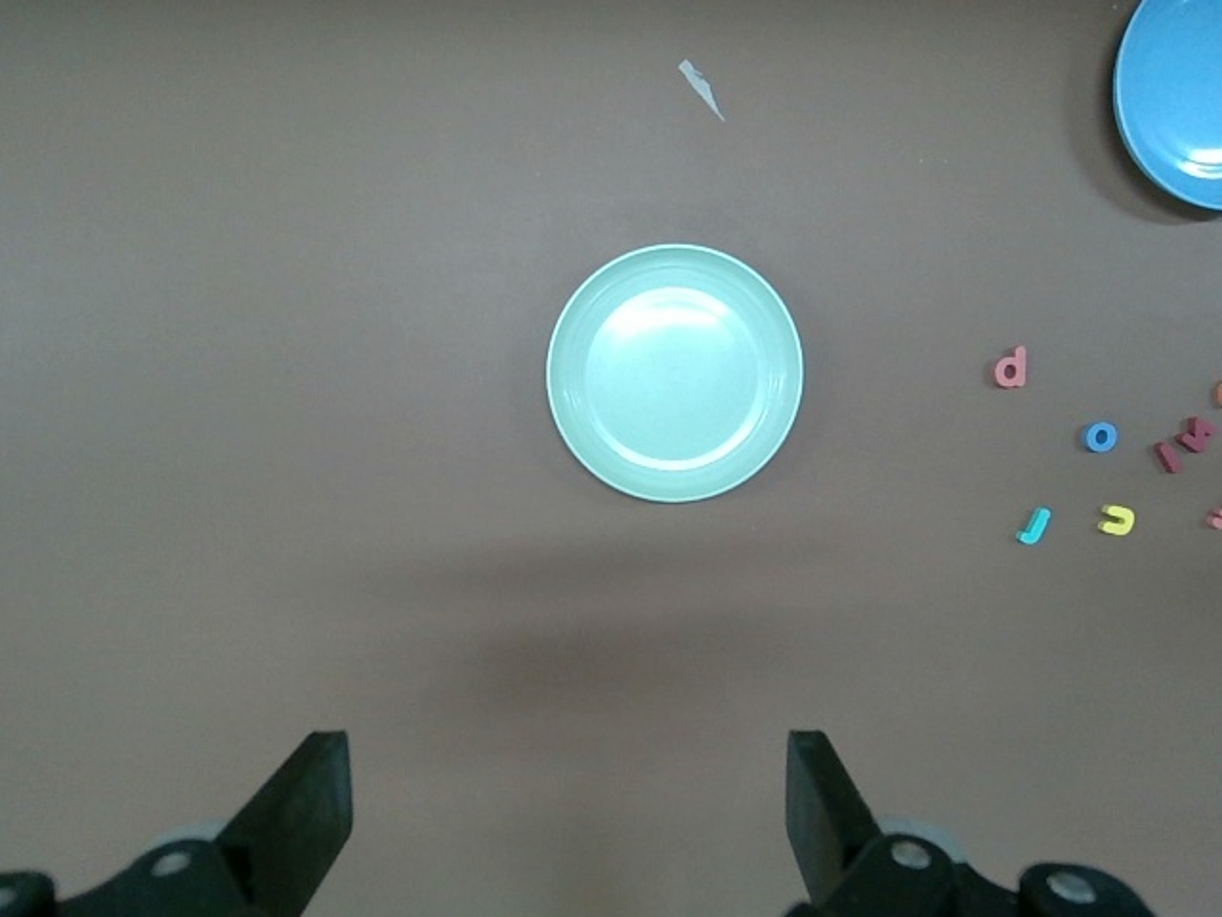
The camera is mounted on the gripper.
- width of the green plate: 197 mm.
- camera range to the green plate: 588 mm.
